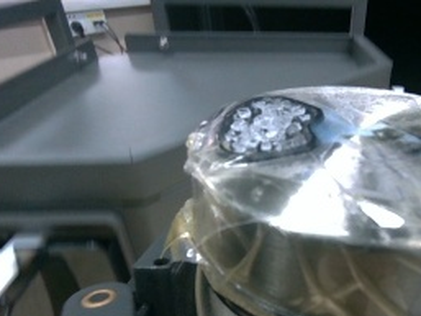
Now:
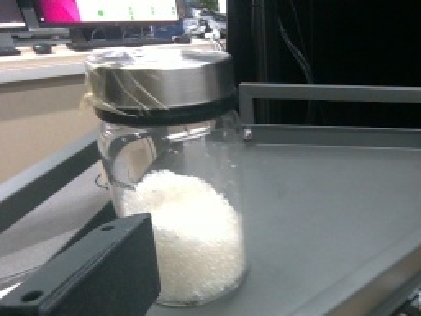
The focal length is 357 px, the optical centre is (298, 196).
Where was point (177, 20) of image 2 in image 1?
out of view
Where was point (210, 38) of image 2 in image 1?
out of view
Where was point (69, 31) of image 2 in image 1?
out of view
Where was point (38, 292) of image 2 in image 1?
on the gripper
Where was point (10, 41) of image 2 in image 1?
out of view
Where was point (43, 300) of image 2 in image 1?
on the gripper
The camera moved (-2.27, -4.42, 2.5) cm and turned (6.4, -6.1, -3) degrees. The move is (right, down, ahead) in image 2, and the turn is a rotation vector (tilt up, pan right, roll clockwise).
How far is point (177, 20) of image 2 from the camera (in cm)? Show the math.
Match in image 1: out of view, so can't triangulate
Depth ≈ 165.5 cm
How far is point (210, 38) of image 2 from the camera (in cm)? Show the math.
Match in image 1: out of view, so can't triangulate
Depth ≈ 164.9 cm
